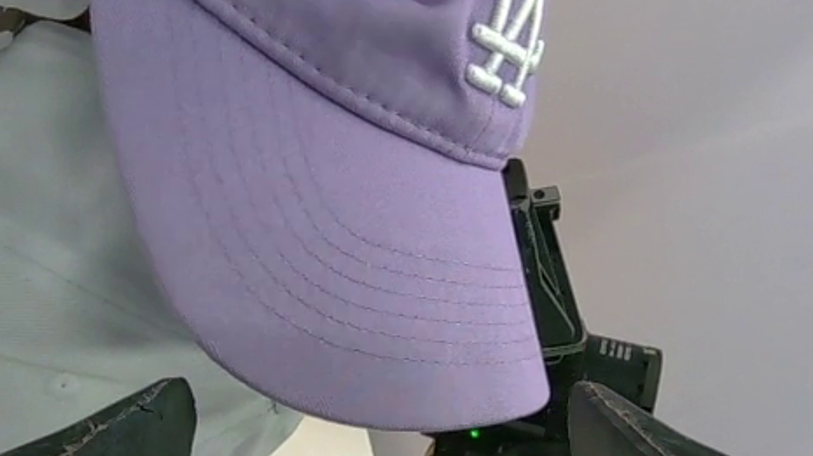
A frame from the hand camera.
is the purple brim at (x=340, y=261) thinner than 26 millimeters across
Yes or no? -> No
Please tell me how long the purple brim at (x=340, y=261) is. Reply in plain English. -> Best guess, 127 millimeters.
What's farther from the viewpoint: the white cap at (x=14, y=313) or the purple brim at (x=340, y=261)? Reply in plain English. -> The white cap, by depth.
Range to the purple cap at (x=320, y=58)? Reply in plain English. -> Approximately 159 millimeters.
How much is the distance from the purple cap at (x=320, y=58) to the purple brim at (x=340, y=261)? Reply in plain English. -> approx 48 millimeters
